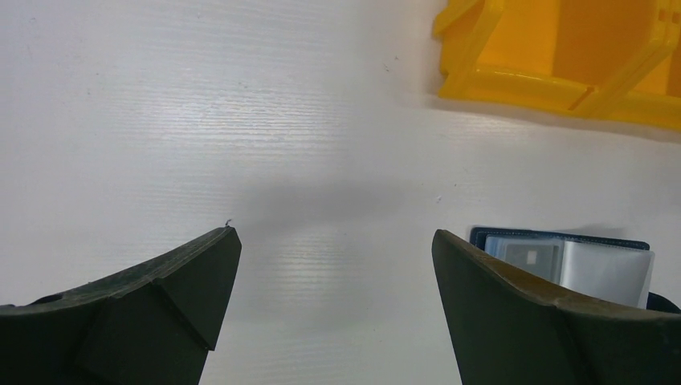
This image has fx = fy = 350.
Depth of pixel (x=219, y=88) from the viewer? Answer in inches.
I'd say 9.2 inches.
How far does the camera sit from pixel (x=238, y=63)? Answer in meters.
It's 0.235 meters away.
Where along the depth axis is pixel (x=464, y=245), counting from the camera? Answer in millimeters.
118 millimeters from the camera.
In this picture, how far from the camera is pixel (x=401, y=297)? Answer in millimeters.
277 millimeters from the camera.
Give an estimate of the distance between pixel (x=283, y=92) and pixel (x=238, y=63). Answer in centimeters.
It comes to 3.5 centimeters.
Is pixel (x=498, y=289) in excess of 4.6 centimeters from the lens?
Yes
